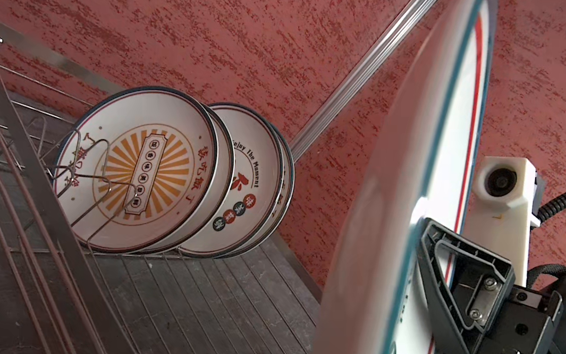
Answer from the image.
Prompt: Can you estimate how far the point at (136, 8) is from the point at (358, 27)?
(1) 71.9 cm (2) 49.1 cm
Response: 2

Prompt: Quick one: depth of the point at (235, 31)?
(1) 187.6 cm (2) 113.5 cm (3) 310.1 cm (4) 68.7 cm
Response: 4

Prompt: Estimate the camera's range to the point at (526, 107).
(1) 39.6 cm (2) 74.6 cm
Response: 2

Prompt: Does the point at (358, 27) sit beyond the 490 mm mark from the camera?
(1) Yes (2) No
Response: 1

